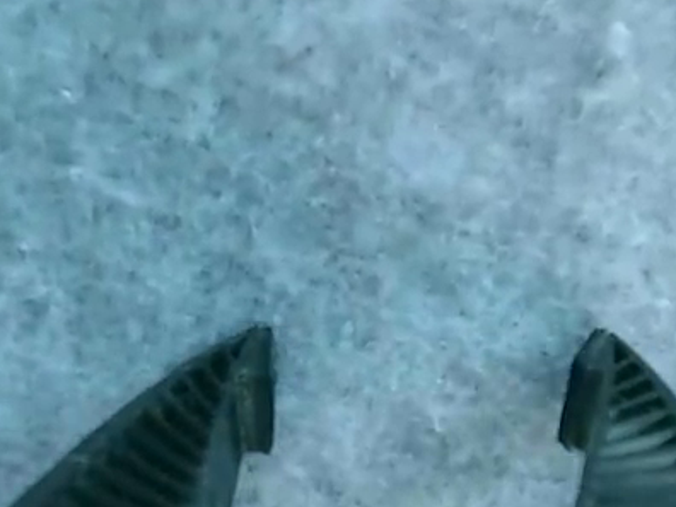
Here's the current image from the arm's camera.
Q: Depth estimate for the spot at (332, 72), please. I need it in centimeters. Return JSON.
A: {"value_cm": 11.2}
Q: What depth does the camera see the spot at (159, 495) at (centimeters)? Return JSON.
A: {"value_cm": 9.0}
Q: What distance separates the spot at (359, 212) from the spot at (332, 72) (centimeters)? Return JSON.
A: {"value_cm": 2.1}
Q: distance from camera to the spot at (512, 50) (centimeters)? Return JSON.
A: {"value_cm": 11.4}
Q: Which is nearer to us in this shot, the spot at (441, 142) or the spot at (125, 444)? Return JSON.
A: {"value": "spot at (125, 444)"}
